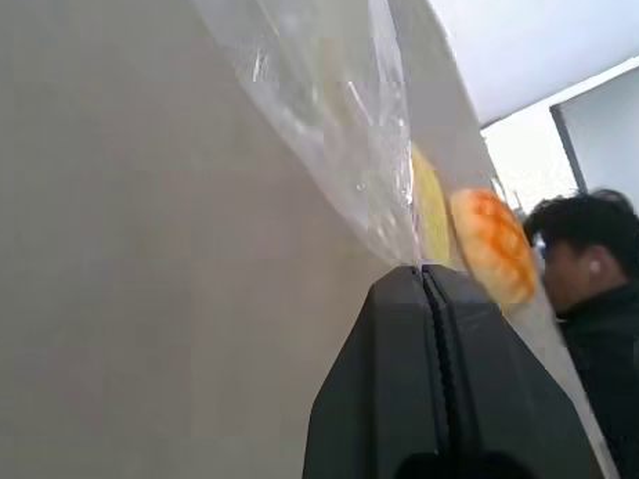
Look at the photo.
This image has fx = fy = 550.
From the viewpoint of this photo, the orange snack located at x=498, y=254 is 34.7 cm away.
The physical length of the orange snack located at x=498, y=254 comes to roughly 8.1 cm.
